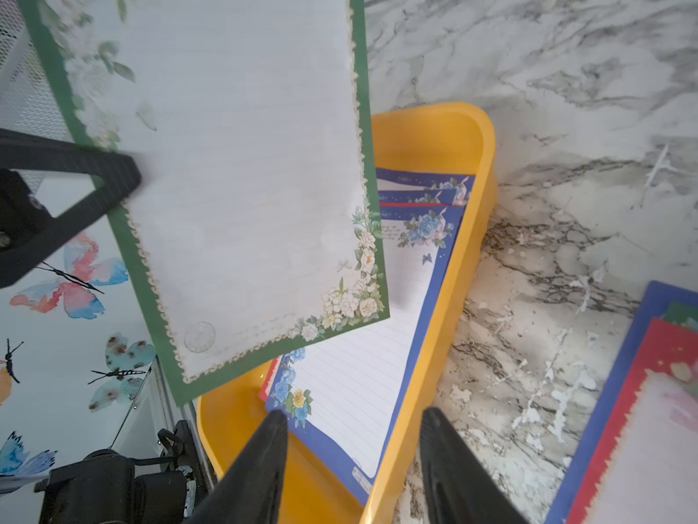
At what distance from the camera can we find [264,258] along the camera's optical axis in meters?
0.18

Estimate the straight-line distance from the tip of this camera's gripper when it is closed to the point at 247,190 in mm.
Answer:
119

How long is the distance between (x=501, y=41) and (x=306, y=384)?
16.04 inches

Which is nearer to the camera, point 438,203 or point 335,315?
point 335,315

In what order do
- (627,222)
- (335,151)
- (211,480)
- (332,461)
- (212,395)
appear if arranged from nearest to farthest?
(335,151), (627,222), (332,461), (212,395), (211,480)

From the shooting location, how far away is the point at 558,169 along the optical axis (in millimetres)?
242

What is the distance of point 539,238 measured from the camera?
0.23 metres

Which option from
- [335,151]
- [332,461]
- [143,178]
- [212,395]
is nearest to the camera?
[143,178]

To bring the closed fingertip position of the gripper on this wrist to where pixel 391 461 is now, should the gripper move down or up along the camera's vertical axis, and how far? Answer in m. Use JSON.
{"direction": "down", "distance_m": 0.061}

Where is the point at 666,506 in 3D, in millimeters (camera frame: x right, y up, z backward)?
(164, -118, -154)

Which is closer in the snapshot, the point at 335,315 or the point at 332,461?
the point at 335,315

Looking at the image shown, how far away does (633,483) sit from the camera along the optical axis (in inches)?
6.40

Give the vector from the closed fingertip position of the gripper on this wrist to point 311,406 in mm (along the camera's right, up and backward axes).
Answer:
(-38, -90, -211)

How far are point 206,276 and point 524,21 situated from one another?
389 mm

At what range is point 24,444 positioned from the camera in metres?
0.51

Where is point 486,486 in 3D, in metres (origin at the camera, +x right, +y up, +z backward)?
(0.030, -0.045, -0.064)

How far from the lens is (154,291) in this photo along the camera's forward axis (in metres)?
0.16

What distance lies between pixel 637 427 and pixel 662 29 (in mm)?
273

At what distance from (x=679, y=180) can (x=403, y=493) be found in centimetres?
28.3

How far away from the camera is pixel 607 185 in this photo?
0.22 meters

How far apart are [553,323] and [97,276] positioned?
2.150 feet

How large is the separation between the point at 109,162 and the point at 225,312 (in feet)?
0.30

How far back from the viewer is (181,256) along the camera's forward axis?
0.513 ft

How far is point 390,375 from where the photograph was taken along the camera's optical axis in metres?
0.26

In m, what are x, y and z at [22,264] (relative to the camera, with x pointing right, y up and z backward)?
(-0.143, -0.001, -0.126)

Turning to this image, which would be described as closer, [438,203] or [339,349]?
[438,203]

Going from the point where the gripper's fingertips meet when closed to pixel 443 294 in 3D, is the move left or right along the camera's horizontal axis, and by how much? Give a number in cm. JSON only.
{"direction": "right", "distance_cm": 6.2}
